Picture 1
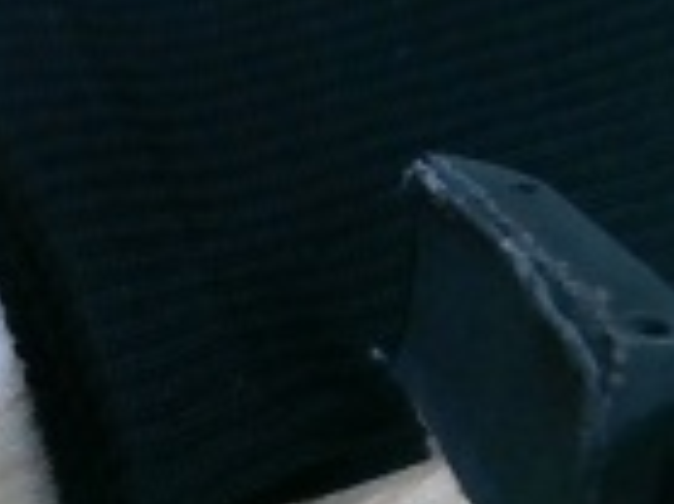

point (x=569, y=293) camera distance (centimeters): 8.1
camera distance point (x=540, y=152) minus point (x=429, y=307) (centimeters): 3.1
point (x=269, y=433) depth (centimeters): 10.2
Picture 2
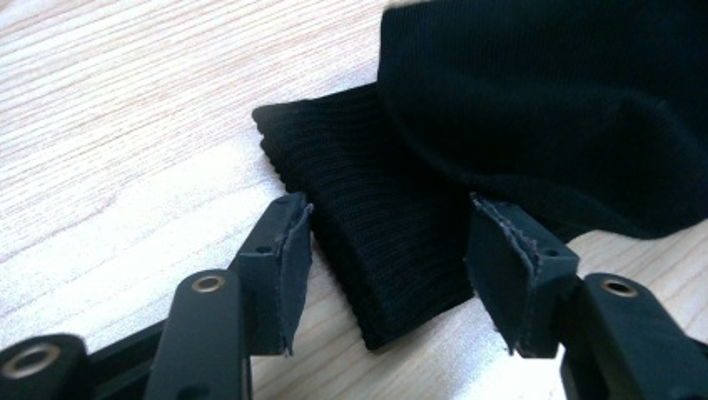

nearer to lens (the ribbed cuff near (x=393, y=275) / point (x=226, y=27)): ribbed cuff near (x=393, y=275)
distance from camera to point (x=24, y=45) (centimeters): 12.5
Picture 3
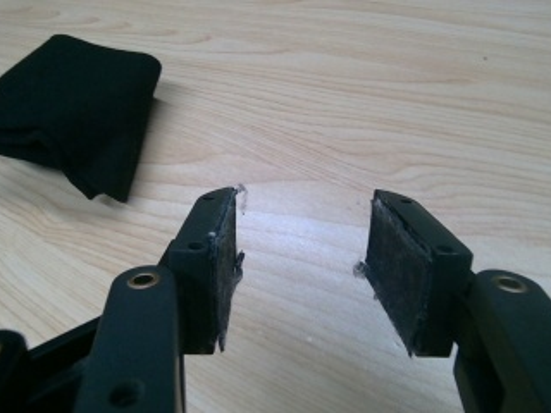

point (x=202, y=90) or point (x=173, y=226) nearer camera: point (x=173, y=226)
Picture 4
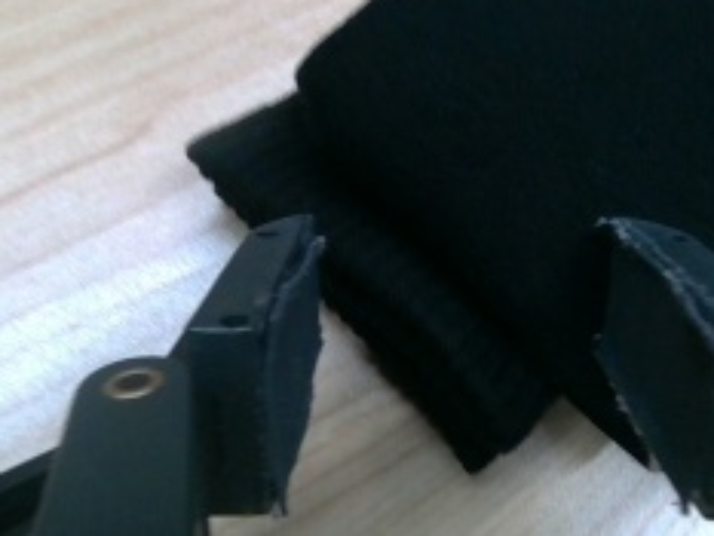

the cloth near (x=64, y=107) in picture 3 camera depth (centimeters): 18.4
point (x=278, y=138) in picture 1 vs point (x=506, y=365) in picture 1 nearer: point (x=506, y=365) in picture 1
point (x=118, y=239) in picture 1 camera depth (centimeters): 10.7
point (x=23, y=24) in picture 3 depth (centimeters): 33.4
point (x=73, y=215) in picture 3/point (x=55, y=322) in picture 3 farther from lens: point (x=73, y=215) in picture 3
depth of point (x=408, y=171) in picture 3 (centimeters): 18.4
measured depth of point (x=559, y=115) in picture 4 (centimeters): 9.7
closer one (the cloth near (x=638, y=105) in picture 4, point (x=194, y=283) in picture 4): cloth near (x=638, y=105) in picture 4
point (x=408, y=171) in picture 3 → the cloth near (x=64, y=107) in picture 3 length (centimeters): 17.3
